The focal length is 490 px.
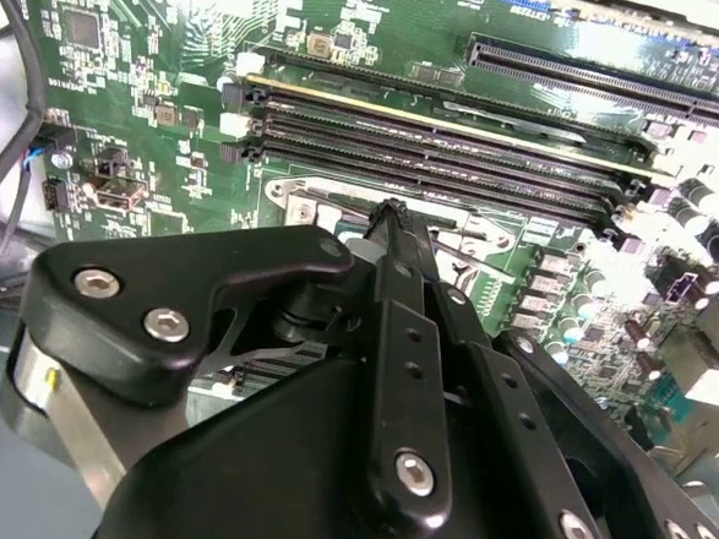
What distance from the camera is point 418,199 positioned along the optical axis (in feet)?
0.634

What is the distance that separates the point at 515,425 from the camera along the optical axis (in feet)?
0.269

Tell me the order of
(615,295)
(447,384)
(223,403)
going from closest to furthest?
(447,384) → (615,295) → (223,403)

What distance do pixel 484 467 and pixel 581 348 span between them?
171mm

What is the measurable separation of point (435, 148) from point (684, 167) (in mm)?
93

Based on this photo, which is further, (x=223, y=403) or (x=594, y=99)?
(x=223, y=403)

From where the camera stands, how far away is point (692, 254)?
7.79 inches

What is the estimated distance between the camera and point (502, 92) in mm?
169

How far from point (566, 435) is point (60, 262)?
0.334ft

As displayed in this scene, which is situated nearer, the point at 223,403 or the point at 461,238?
the point at 461,238

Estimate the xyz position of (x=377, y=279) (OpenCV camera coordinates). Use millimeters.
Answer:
(4, 2, 114)

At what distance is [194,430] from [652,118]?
0.179m

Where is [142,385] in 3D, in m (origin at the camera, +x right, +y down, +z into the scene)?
(-0.032, 0.017, 0.071)

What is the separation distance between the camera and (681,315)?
0.703ft

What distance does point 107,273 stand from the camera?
77 mm

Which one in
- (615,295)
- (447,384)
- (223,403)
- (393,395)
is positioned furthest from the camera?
(223,403)

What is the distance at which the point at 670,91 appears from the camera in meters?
0.155

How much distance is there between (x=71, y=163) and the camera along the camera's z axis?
19.8 cm

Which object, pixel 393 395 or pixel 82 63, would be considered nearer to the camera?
pixel 393 395

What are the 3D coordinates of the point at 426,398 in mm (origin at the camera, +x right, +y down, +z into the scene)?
(11, 21, 79)

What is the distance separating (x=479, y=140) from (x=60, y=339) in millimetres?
150

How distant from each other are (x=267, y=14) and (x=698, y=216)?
0.172 m

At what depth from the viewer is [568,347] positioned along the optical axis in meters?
0.230
